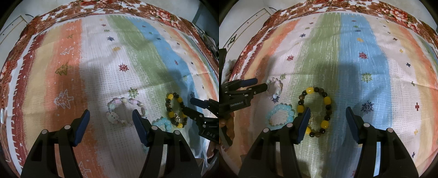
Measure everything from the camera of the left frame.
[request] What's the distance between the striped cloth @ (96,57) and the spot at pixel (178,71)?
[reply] Close to 24.3 centimeters.
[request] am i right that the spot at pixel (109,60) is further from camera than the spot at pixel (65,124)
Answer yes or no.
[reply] Yes
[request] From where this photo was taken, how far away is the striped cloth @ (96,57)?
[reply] The depth is 18.2 centimeters.
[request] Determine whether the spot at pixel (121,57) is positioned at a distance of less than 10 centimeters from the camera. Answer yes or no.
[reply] No
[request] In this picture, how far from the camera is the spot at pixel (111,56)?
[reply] Close to 18.6 centimeters.
